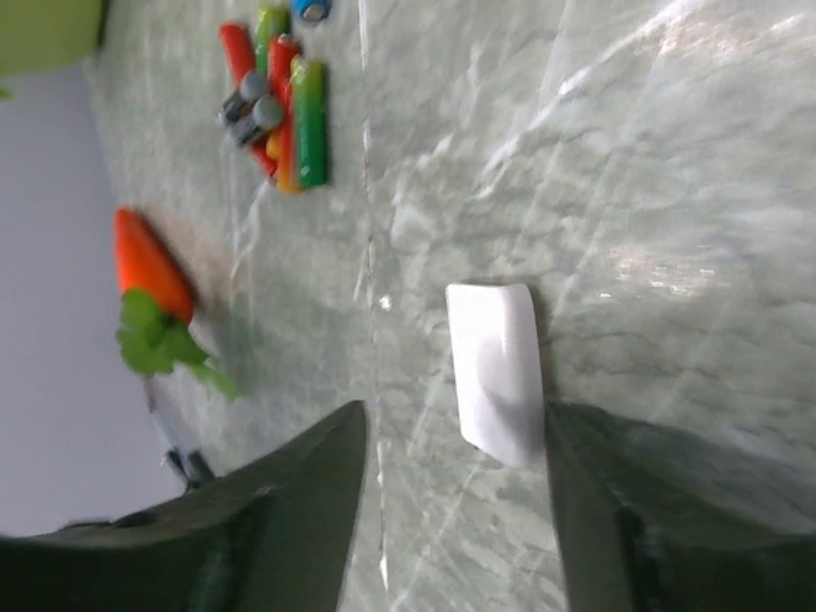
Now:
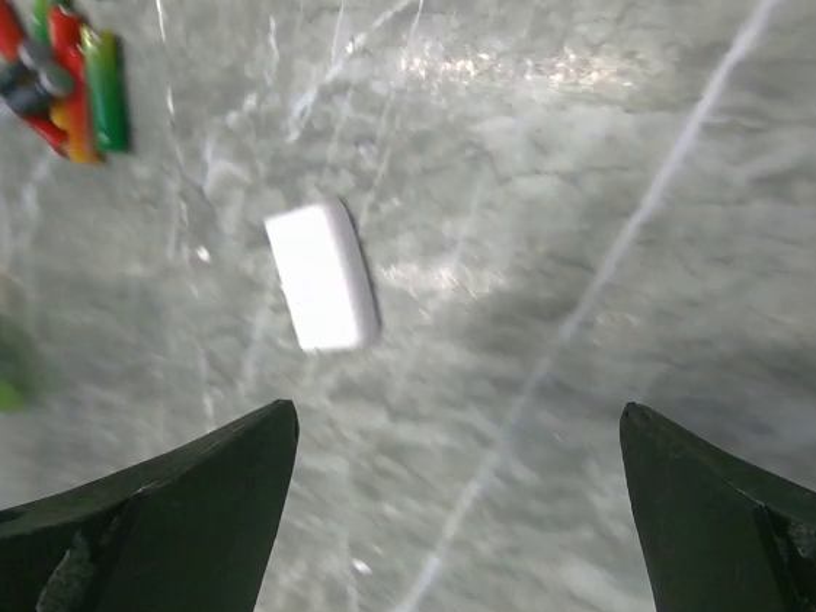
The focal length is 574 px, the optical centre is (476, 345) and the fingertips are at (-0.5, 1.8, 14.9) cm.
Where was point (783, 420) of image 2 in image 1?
out of view
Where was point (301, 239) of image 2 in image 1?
[478, 320]
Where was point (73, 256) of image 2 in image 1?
[280, 275]
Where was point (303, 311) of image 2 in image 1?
[466, 398]
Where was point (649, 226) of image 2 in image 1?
out of view
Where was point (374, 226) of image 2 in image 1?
[571, 319]
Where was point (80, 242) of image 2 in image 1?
[286, 263]
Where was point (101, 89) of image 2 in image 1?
[305, 121]
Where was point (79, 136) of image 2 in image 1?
[286, 166]
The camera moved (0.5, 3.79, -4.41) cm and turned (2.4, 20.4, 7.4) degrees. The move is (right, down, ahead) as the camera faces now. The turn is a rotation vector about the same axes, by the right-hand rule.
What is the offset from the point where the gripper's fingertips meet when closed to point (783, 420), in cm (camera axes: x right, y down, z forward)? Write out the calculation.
In image 1: out of view, so can't triangulate
Depth by eye ≈ 14.2 cm
Right of the camera = (x − centre x) × depth / focal length = (783 − 476) × 14.2 / 574 = 7.6 cm
Down from the camera = (y − centre y) × depth / focal length = (420 − 345) × 14.2 / 574 = 1.9 cm
From the fingertips = (right, down, depth) − fingertips = (7.6, 1.9, 14.2) − (-0.5, 1.8, 14.9) = (8.1, 0.1, -0.7) cm
Between the fingers? no
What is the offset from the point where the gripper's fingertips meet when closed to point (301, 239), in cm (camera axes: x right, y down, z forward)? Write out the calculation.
In image 1: (478, 320)
Lens distortion: small
With the camera's turn undone = (478, 320) rotated by (-2.4, -20.4, -7.4) degrees = (264, 357)
Disparity in y = 357 − 239 = 118 px
Pixels from centre = 357 − 345 = 12 px
Depth = (focal length × move down − pixels from centre × move ahead) / disparity = (574 × 3.79 − 12 × (-4.41)) / 118 = (2175.46 − (-52.92)) / 118 = 2228.38 / 118 = 18.9 cm
Right of the camera = (x − centre x) × depth / focal length = (301 − 476) × 18.9 / 574 = -5.8 cm
Down from the camera = (y − centre y) × depth / focal length = (239 − 345) × 18.9 / 574 = -3.5 cm
From the fingertips = (right, down, depth) − fingertips = (-5.8, -3.5, 18.9) − (-0.5, 1.8, 14.9) = (-5.3, -5.3, 4.0) cm
Between the fingers? no
